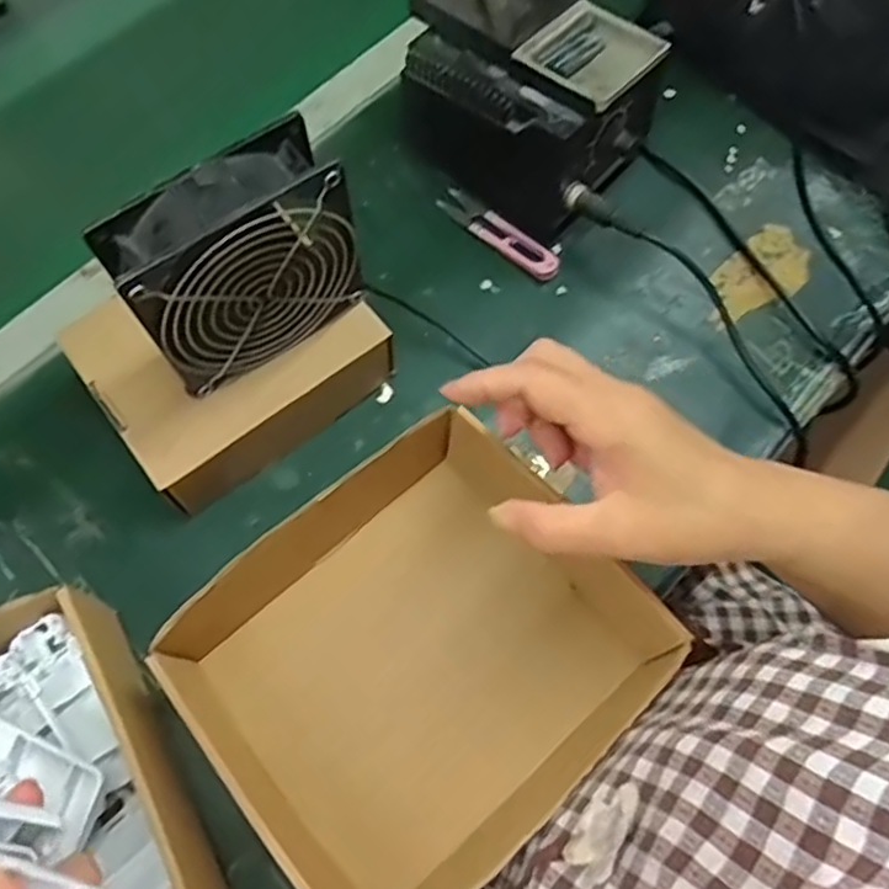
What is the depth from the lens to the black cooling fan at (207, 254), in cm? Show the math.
Edges: (122, 299), (342, 167)
Physical size parallel to the image plane ≈ 13.6 cm
Apparent size = √((342 - 122)² + (299 - 167)²) = 257 px
Focal length ≈ 740 px
Depth = focal length × physical size / apparent size = 740 × 13.6 / 257 = 39.2 cm
